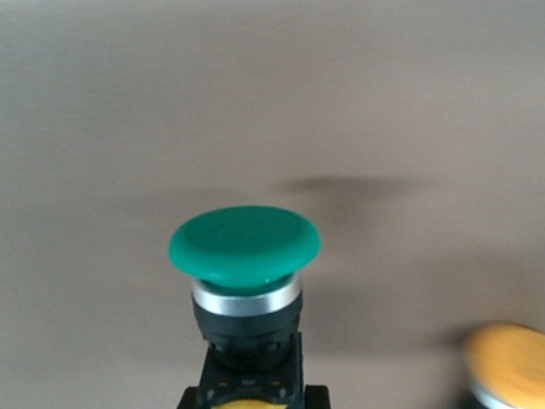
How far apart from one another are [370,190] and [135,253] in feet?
0.292

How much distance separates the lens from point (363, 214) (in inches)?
6.74

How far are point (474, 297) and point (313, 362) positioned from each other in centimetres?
6.9

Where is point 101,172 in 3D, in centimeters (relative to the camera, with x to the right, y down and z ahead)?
(-5.8, -1.1, 17.4)

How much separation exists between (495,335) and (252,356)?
4.02 inches

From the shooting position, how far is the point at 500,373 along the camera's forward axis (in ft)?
0.548

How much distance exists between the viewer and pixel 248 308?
0.121m

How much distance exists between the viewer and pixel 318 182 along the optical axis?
16.7 centimetres

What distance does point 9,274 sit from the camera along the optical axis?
0.198 m

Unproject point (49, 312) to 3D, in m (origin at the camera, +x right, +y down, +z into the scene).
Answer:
(-0.090, 0.044, 0.205)

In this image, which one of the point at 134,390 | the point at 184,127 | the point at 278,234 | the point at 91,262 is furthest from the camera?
the point at 134,390

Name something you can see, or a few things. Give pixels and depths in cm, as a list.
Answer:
- green-capped button [244, 247]: 12.4 cm

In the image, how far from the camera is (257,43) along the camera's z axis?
0.493 ft

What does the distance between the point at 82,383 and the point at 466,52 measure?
0.661ft

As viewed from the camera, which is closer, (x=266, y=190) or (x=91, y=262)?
(x=266, y=190)

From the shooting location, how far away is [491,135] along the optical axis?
6.09 inches

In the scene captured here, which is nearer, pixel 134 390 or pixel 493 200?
pixel 493 200

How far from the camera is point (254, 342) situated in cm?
12.5
